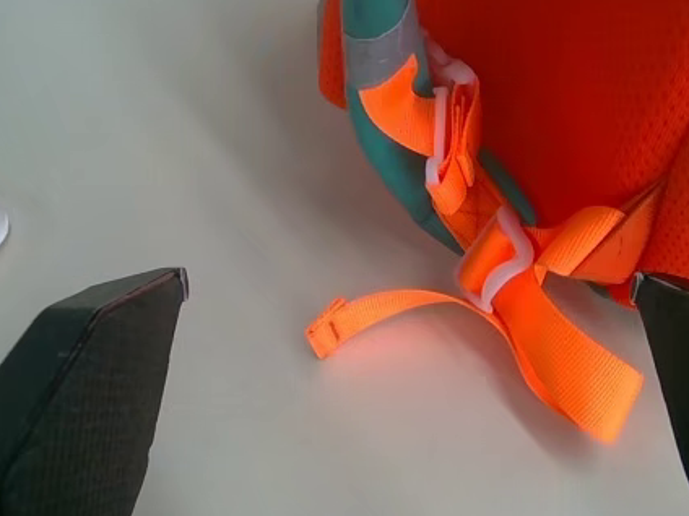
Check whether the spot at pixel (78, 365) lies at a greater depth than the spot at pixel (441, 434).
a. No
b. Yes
a

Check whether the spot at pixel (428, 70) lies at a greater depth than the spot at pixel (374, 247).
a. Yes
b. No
b

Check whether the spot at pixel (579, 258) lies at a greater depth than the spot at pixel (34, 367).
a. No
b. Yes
b

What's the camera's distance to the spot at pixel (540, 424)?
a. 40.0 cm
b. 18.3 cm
b

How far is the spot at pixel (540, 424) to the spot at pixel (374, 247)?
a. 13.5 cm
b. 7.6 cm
b

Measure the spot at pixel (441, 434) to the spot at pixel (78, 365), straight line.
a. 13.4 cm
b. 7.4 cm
a

